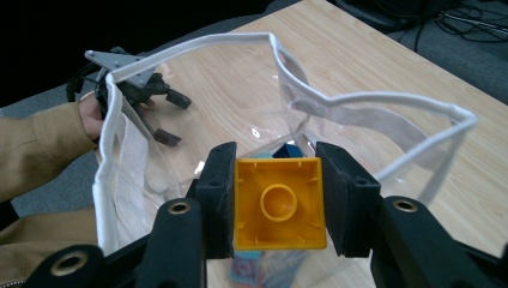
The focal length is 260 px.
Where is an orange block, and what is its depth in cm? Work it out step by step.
Location: (279, 205)
Endpoints: (278, 159), (279, 249)
Size in pixels = √((279 − 278)² + (249 − 159)²) = 90 px
Physical size ≈ 3.1 cm
Depth = focal length × physical size ÷ size in pixels = 260 × 3.1 ÷ 90 = 9.0 cm
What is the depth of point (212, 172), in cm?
8.2
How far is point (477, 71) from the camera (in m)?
1.35
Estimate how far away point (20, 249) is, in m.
0.36
